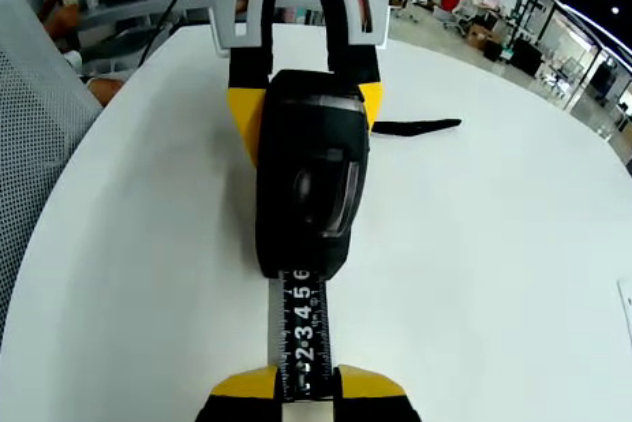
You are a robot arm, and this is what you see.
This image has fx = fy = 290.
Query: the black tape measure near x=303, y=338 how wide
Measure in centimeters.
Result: I'd say 2.1 centimeters.
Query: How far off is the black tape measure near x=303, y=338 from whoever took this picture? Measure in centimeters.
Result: That's 12.0 centimeters.
